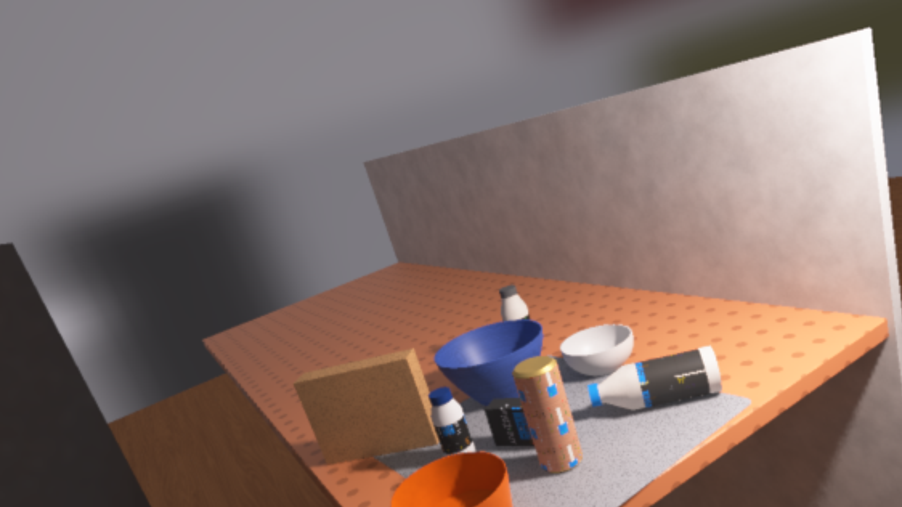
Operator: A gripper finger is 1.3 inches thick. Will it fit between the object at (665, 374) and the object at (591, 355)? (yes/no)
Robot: yes
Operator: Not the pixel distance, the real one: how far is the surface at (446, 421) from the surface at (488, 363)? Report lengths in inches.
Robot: 4.7 inches
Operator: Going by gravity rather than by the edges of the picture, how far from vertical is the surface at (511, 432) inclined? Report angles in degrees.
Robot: 0 deg
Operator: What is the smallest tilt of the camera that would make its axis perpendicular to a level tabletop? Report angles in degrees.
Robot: 80 deg
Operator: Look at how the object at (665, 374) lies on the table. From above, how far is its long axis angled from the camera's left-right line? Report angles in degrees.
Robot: 10 deg
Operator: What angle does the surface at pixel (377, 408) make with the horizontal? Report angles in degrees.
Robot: 90 deg
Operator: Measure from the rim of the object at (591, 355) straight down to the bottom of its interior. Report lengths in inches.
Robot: 1.7 inches
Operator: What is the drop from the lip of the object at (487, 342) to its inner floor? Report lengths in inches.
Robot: 3.4 inches
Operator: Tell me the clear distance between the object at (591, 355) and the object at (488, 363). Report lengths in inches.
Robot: 1.1 inches
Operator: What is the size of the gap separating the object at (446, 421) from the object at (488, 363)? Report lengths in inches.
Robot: 2.8 inches
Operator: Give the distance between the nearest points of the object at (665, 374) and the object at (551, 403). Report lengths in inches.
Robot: 2.9 inches
